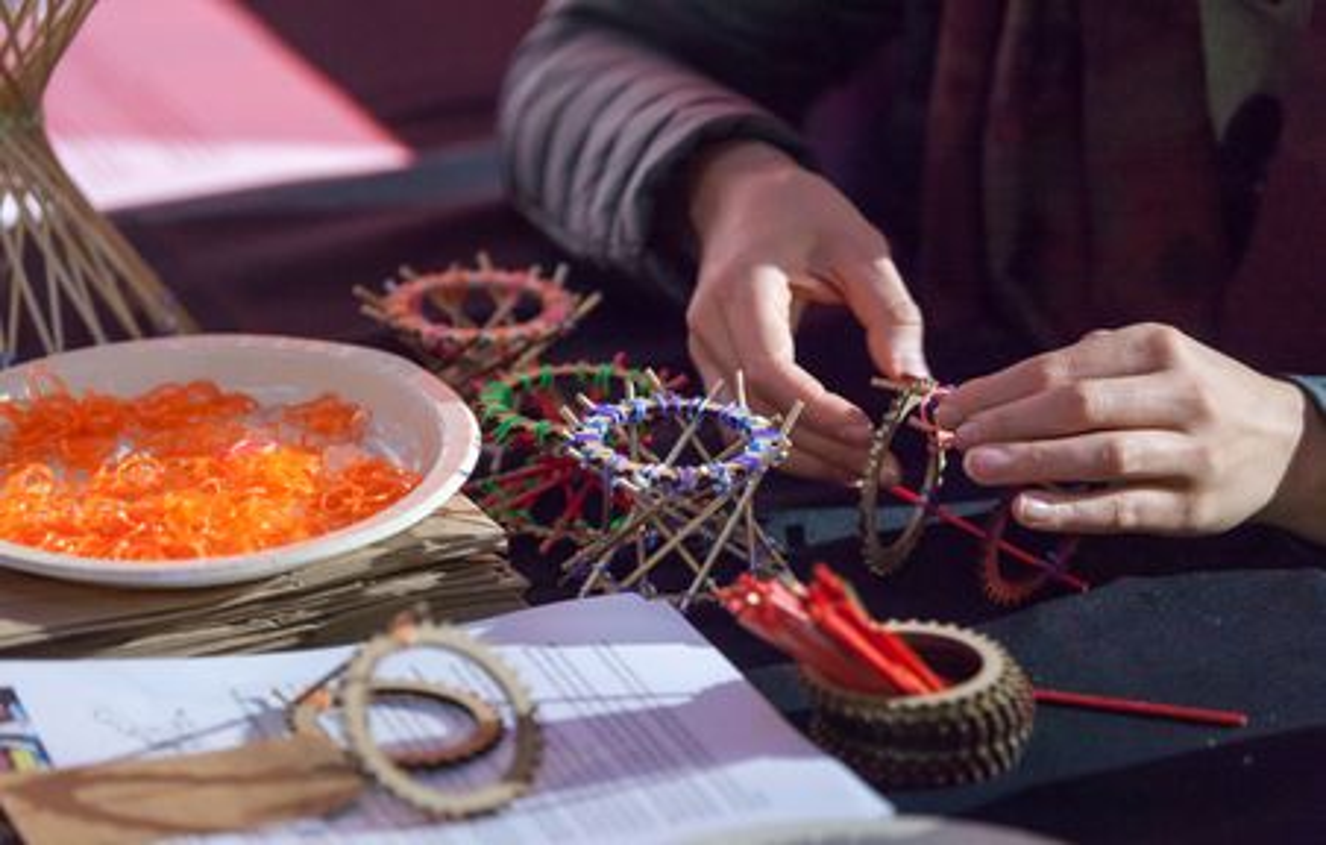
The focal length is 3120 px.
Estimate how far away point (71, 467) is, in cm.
131.8
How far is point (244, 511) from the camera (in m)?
1.258
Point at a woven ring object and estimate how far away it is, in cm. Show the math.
Location: (685, 412)
Endpoints: (573, 438), (787, 447)
Size in pixels = sqrt((787 - 573)^2 + (447 - 438)^2) = 214 px
True size ≈ 8.5 cm
Distance from the camera = focal length * true size / size in pixels = 3120 * 8.5 / 214 = 123.9 cm
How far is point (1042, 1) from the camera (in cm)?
158.5
